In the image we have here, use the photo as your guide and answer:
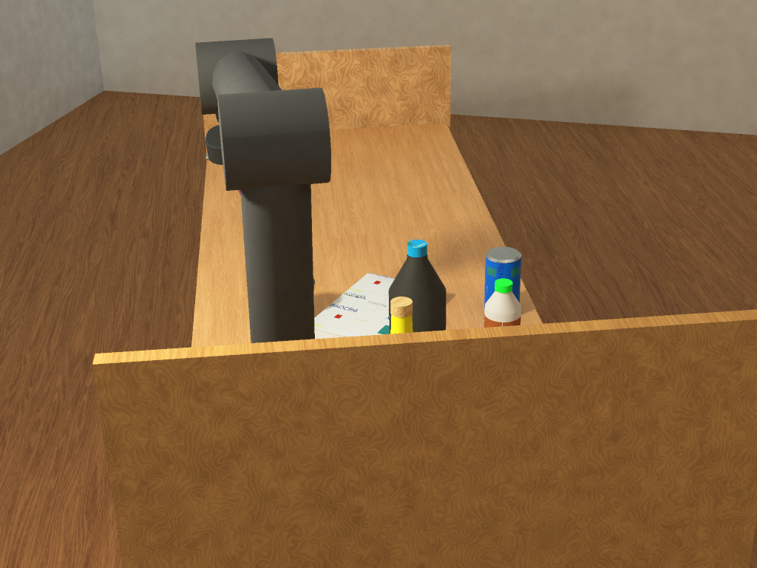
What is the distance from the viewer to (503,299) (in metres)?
1.978

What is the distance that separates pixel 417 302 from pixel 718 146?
3494mm

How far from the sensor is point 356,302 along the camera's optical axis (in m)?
2.200

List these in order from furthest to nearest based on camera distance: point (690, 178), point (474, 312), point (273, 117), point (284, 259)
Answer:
point (690, 178)
point (474, 312)
point (284, 259)
point (273, 117)

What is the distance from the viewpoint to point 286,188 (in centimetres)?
129.9

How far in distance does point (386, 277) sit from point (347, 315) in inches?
6.74

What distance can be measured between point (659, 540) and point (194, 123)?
4.326 metres

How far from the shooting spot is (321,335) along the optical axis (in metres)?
2.111

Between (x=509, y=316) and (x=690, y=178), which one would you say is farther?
(x=690, y=178)

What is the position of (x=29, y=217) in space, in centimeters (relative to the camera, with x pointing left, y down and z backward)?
(130.6, -24.7, -435.6)

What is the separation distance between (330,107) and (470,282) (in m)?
0.998

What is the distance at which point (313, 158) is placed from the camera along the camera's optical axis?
4.155 ft

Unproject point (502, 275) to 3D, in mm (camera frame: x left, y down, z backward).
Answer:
(-227, -16, -2137)

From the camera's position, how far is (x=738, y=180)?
14.952 feet

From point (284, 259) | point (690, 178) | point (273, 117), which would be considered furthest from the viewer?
point (690, 178)

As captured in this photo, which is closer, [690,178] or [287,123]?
[287,123]

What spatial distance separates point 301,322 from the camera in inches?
56.17

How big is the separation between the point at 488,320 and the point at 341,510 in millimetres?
860

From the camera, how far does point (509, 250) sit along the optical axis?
2163mm

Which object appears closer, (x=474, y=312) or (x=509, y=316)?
(x=509, y=316)

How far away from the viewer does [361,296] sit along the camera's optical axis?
2.219 meters

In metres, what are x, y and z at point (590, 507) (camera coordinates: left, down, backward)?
(-0.221, 0.233, -1.215)

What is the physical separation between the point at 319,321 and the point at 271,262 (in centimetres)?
78.1
